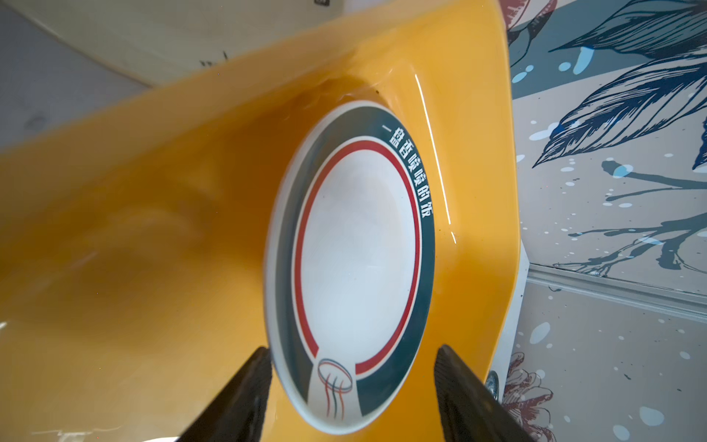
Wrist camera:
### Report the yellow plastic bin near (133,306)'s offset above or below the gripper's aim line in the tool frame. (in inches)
up by 0.6

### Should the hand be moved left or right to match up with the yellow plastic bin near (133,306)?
left

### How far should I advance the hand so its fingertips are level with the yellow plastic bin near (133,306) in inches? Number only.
0.4

